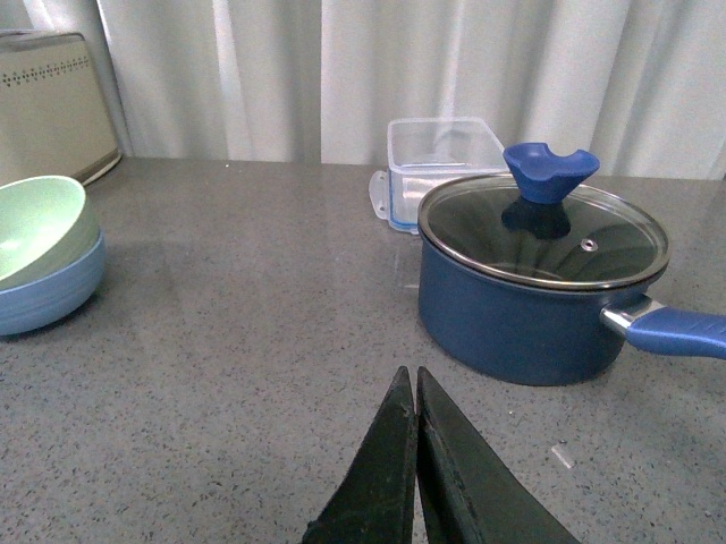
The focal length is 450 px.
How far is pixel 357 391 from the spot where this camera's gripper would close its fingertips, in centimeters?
20.4

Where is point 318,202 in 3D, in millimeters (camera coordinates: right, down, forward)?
(-56, -94, 562)

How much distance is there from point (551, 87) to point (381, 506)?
25.94 inches

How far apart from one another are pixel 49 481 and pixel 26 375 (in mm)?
102

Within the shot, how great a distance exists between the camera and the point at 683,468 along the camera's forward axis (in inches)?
9.80

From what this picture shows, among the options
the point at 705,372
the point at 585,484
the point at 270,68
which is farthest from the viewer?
the point at 270,68

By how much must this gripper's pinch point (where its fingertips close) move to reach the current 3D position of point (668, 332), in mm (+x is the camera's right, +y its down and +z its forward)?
(146, 5, 125)

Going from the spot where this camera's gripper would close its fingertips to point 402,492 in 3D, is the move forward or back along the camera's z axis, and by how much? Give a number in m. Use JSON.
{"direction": "back", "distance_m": 0.036}

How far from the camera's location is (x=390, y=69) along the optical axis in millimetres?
620

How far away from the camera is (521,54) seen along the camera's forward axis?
602 mm

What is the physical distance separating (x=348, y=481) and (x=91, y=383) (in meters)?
0.304

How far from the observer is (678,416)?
27.9 centimetres

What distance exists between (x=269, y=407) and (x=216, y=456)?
0.142ft

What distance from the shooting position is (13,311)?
0.314 m

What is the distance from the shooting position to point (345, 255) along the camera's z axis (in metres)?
0.449

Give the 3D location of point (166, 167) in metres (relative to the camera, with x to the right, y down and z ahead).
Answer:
(-0.299, -0.168, 0.681)

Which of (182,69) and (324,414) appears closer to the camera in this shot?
(324,414)

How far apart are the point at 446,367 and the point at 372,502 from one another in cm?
26.2

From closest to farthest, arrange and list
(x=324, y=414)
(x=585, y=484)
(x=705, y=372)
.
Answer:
(x=585, y=484)
(x=324, y=414)
(x=705, y=372)

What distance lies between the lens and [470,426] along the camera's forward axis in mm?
79

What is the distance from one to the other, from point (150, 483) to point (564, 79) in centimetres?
63.3

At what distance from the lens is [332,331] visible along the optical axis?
1.147ft

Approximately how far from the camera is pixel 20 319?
322 mm

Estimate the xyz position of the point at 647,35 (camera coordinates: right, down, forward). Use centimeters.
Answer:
(35.1, -30.0, 55.3)

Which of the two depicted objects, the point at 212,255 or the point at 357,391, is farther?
the point at 212,255

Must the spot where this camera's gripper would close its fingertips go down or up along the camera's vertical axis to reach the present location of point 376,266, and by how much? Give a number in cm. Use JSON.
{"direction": "up", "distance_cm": 3.3}

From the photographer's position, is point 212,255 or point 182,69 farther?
point 182,69
